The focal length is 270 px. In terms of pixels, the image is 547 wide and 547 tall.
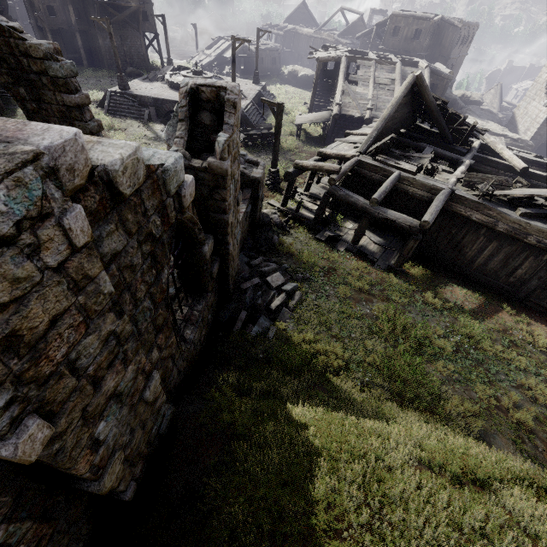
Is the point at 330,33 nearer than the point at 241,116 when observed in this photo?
No

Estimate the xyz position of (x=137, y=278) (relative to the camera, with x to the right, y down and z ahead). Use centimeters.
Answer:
(-180, 6, 362)

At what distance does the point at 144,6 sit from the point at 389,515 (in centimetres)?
4706

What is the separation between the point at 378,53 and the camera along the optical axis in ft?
87.4

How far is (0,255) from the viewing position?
152 cm

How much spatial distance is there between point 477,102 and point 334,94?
27.9 metres

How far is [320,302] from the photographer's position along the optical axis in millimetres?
10336

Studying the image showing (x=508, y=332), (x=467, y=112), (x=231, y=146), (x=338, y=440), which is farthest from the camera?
(x=467, y=112)

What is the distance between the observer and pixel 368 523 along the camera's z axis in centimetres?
339

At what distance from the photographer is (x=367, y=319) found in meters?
9.80

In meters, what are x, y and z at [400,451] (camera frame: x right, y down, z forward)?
(1.94, 2.73, 4.19)

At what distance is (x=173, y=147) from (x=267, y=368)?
5994 mm

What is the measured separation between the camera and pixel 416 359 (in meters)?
8.77

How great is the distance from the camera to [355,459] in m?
4.19

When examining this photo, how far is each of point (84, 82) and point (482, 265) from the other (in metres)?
41.2

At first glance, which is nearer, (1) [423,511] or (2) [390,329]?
(1) [423,511]

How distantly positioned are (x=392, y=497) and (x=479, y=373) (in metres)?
7.21

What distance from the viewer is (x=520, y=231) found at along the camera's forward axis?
11.1 metres

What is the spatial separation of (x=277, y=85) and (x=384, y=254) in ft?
112

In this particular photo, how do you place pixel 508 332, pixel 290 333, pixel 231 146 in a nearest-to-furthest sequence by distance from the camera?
pixel 231 146
pixel 290 333
pixel 508 332

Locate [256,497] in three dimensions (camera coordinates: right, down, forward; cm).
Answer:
(-22, 298, 363)

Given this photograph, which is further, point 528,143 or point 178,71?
point 178,71

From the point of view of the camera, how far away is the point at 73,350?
2.21m
